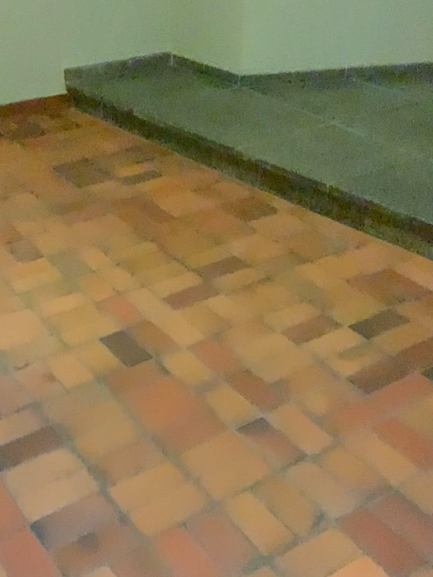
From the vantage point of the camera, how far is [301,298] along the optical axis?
2.72 meters

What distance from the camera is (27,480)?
6.34ft

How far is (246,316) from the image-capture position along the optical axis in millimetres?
2610

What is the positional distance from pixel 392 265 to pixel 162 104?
5.68 feet

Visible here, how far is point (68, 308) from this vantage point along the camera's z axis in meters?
2.63

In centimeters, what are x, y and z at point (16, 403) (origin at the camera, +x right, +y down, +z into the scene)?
(-58, 33, 219)

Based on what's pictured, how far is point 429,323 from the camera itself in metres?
2.58

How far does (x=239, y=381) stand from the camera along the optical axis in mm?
2298

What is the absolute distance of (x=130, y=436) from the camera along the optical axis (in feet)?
6.84

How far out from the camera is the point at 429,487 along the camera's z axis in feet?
6.36

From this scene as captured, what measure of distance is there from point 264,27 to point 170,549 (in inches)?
125

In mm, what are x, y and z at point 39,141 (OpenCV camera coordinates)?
(-921, -763, 4013)

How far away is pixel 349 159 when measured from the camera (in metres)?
3.43

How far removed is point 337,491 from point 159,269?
1243mm

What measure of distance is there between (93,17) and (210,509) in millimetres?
3311

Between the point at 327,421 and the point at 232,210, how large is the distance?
55.9 inches

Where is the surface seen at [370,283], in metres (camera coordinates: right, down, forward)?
(0.55, -0.02, 2.82)
